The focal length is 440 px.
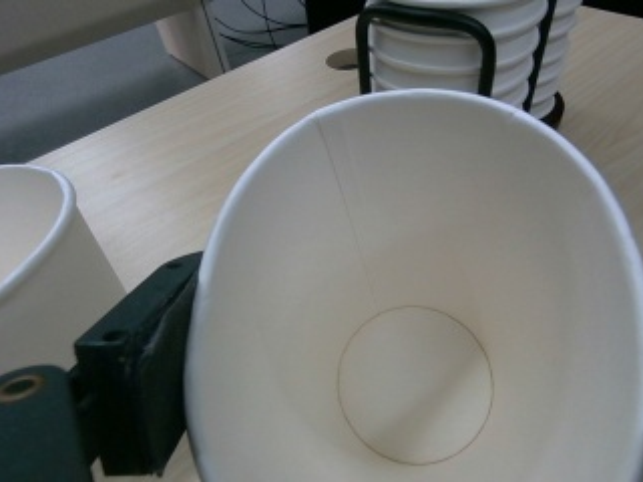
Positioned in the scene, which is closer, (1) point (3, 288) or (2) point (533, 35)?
(1) point (3, 288)

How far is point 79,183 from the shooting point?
1.238 feet

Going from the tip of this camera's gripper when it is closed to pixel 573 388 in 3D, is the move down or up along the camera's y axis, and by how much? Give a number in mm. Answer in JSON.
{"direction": "down", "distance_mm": 20}

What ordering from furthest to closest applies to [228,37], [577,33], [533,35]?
[228,37] > [577,33] > [533,35]

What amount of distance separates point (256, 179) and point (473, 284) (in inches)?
2.78

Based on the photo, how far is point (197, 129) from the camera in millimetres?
409

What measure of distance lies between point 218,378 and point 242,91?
41.2 cm

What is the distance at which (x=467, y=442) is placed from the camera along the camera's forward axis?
0.411ft

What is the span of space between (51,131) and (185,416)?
173.7 centimetres

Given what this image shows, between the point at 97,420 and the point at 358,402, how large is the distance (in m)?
0.095

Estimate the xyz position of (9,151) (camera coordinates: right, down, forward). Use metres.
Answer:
(-0.999, -0.287, 1.481)

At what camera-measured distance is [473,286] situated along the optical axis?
0.403 ft

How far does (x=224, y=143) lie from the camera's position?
38.5 cm

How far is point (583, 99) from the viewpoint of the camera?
0.341 m

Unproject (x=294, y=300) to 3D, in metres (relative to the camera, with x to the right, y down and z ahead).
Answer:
(-0.006, 0.014, 0.107)

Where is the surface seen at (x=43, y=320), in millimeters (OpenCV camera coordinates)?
(-91, 26, 151)

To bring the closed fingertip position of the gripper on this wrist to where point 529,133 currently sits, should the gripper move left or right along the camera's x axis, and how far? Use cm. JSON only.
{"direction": "right", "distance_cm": 1.8}

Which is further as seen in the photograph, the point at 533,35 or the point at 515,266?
the point at 533,35

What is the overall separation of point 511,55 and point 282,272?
0.164m

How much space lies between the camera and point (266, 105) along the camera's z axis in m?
0.421

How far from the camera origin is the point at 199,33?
1.569 m

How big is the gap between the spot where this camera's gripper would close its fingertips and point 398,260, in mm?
19

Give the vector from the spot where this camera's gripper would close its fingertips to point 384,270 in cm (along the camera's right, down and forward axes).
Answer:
(0.1, 0.1, 2.3)

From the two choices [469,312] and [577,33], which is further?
[577,33]

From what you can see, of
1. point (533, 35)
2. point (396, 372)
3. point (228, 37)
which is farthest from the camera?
point (228, 37)

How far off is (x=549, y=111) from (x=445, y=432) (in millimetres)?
272

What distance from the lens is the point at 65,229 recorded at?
15.7 cm
